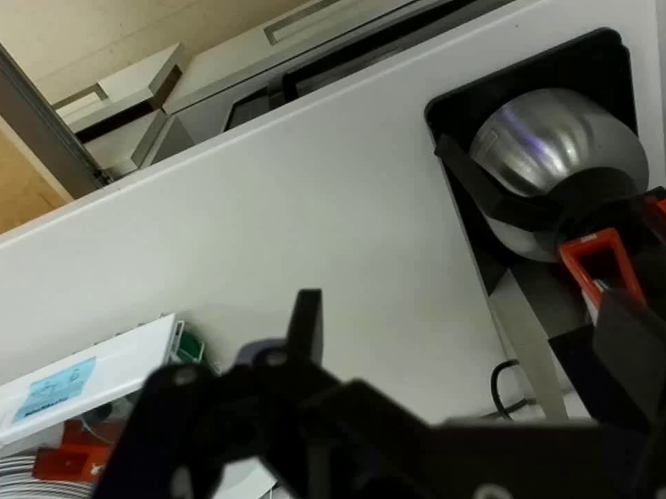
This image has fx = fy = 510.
I need to know which of the spot at x=381, y=130 and the spot at x=290, y=341 is farther from the camera. Reply in plain English. As for the spot at x=381, y=130 and the spot at x=290, y=341, the farther away is the spot at x=381, y=130.
I need to know which of the spot at x=277, y=91 and the spot at x=78, y=290 is farther from the camera. Reply in plain English. As for the spot at x=277, y=91 and the spot at x=78, y=290, the farther away is the spot at x=277, y=91.
I need to know which of the spot at x=79, y=438 and the spot at x=311, y=59 is farther from the camera. Reply in plain English. As for the spot at x=79, y=438 and the spot at x=311, y=59, the farther away is the spot at x=311, y=59.
